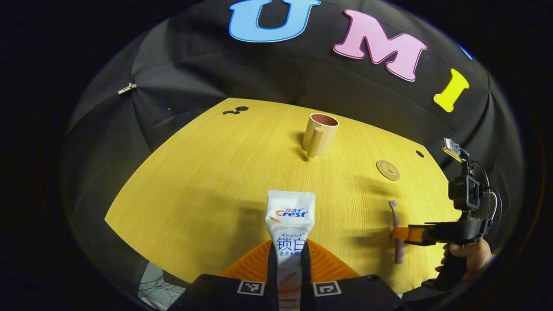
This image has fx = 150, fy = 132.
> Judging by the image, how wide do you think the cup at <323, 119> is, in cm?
Something like 7.4 cm.
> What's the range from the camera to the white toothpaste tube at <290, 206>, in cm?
I'd say 14.2 cm.
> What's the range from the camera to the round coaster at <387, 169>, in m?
I'd estimate 0.413 m.
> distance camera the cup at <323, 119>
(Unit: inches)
About 15.8 in from the camera.
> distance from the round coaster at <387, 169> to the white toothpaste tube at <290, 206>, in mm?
I get 406 mm.
